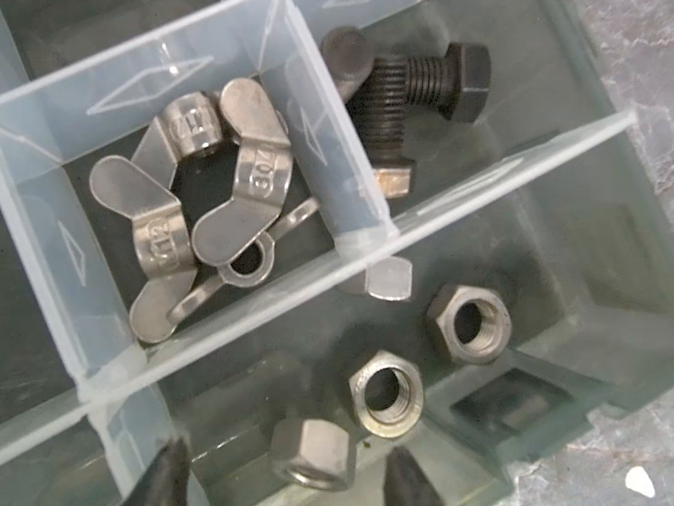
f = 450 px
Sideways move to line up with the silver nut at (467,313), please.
Approximately 65 mm to the right.
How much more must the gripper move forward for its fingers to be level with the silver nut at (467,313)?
61 mm more.
